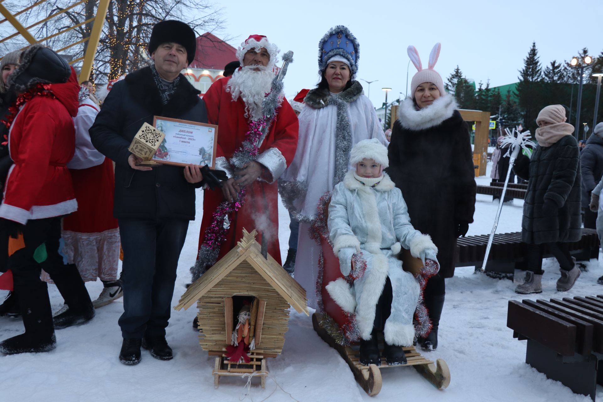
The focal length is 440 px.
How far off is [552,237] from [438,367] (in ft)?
9.51

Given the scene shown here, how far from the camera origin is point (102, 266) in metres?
3.87

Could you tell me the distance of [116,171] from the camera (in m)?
2.90

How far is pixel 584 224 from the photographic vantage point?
7207 millimetres

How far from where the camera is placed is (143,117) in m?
2.88

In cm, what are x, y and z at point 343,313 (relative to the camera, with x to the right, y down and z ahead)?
(29, 76, 300)

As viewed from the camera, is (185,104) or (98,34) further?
(98,34)

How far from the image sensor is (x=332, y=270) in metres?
3.14

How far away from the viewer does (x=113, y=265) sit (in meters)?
3.92

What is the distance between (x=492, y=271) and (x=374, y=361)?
11.3 feet

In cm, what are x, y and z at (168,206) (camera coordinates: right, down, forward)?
(-87, 4, 289)

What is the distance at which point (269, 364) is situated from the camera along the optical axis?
3014mm

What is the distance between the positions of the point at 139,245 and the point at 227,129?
110cm

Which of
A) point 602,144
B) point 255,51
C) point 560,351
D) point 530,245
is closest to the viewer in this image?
point 560,351

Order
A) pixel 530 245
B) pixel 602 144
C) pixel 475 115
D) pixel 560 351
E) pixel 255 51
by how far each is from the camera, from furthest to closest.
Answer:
pixel 475 115 > pixel 602 144 > pixel 530 245 > pixel 255 51 > pixel 560 351

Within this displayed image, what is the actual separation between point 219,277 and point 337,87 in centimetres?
191

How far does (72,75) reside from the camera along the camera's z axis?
3.36 m

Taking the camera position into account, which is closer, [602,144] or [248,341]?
[248,341]

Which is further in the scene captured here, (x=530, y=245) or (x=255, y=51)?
(x=530, y=245)

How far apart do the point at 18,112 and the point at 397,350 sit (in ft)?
9.95

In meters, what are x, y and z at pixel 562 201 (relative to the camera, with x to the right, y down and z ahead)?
(2.77, 0.00, 4.69)

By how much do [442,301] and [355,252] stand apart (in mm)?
1087

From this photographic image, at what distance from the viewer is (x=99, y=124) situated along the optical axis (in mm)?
2863
